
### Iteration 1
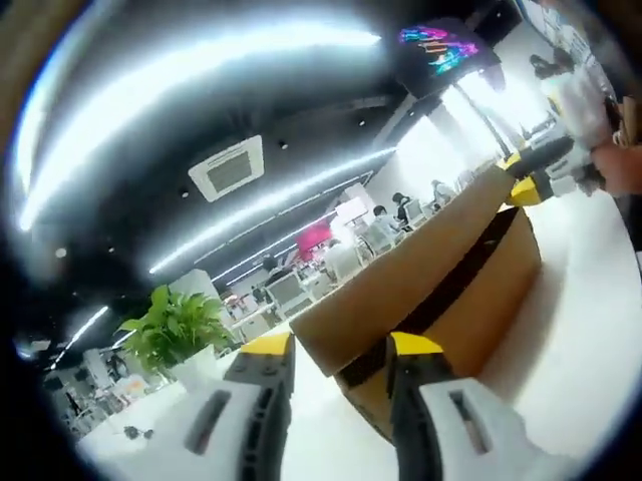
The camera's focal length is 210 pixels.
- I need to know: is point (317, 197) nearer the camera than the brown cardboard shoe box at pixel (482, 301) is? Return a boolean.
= False
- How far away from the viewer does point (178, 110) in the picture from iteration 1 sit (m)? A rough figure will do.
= 1.2

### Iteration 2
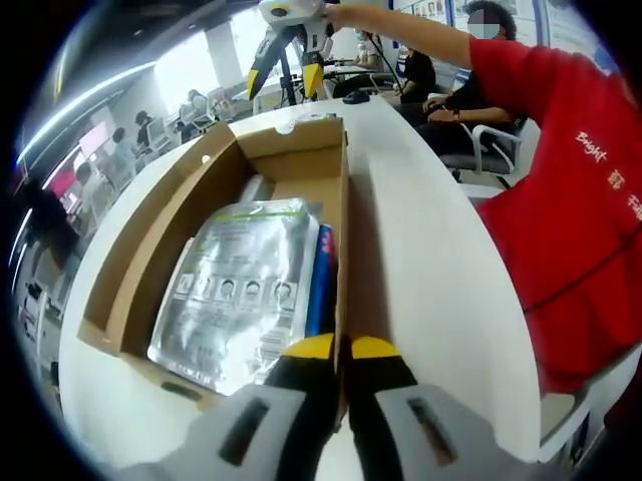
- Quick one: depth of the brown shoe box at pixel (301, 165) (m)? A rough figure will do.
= 0.3
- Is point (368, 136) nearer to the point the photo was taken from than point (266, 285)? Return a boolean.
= False

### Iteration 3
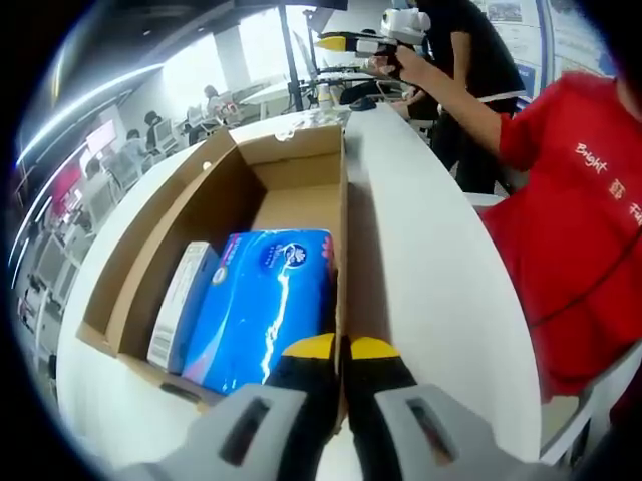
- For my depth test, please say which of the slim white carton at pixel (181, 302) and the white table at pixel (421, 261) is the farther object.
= white table
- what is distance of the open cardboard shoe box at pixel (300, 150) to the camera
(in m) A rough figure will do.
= 0.3
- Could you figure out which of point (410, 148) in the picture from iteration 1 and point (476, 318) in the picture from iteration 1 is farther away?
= point (410, 148) in the picture from iteration 1
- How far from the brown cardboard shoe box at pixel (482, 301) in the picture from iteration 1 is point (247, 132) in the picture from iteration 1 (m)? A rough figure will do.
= 2.7

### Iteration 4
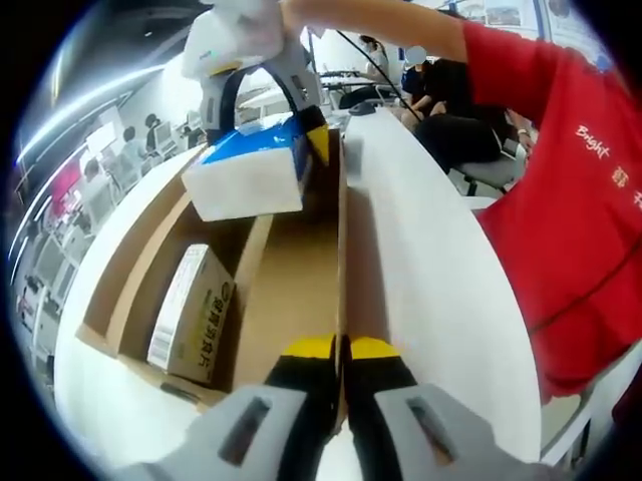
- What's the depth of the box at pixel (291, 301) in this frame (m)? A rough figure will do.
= 0.2
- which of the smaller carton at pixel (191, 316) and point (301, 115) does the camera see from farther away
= point (301, 115)
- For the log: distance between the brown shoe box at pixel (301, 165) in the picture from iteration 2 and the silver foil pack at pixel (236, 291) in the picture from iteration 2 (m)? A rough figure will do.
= 0.2
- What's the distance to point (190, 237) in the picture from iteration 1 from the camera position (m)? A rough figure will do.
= 3.1

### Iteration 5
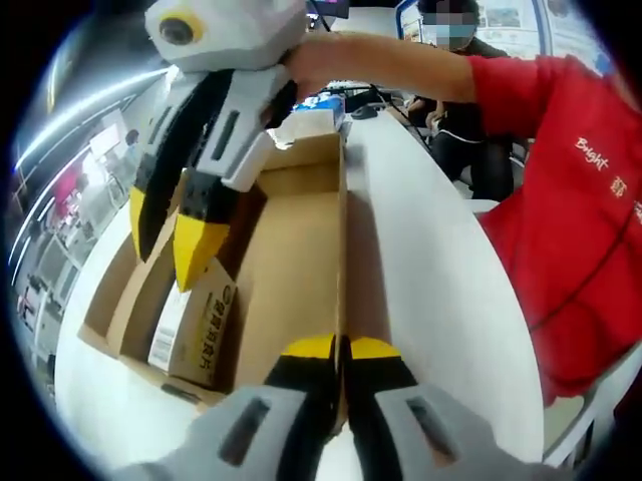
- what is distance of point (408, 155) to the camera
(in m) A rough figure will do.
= 0.4
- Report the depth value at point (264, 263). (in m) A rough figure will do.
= 0.2
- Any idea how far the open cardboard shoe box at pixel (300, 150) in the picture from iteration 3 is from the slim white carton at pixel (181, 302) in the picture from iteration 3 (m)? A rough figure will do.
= 0.2
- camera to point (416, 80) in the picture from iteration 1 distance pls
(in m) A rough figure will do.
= 0.7
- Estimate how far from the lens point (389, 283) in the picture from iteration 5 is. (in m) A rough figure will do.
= 0.2
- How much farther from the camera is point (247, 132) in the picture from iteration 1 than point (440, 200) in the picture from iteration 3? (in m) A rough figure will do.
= 1.9
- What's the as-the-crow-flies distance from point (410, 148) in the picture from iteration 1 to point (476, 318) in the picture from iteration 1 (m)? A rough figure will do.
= 5.8
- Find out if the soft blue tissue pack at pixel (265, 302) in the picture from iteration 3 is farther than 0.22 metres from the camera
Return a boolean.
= False
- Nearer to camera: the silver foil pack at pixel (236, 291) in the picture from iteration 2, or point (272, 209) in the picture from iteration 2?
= silver foil pack at pixel (236, 291) in the picture from iteration 2
